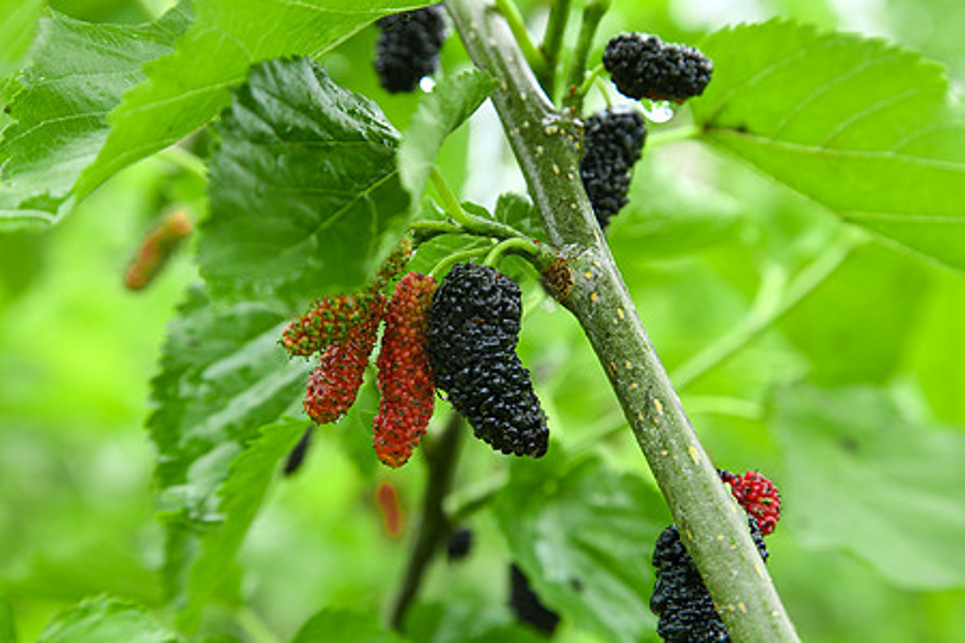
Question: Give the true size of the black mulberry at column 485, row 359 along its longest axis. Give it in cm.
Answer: 2.6 centimeters

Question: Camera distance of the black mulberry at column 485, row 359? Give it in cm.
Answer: 19.2 centimeters

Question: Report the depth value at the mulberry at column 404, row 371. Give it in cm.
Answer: 19.6 centimeters

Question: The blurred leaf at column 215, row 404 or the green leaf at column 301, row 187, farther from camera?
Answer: the blurred leaf

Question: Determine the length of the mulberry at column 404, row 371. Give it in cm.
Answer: 2.6 centimeters

